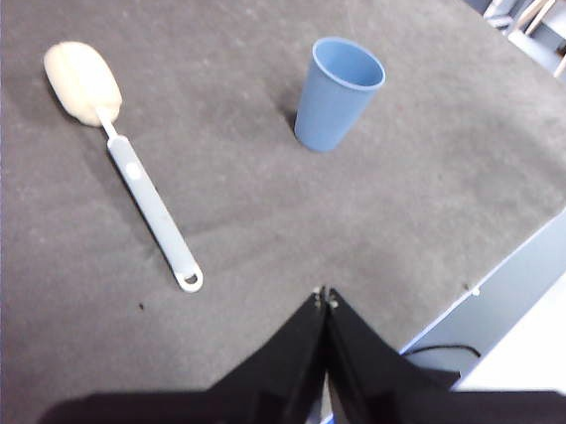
If this photo were flipped upside down, would the cup at (332, 103) appear above the grey handle at (186, 271)?
Answer:
no
Turned a quarter turn clockwise, would the cup at (332, 103) sit above the grey handle at (186, 271) in the picture?
Answer:
no
If a scanner bar swept this photo starting at its right side, which would it pass over sooner, the grey handle at (186, 271) or the cup at (332, 103)?
Answer:
the cup
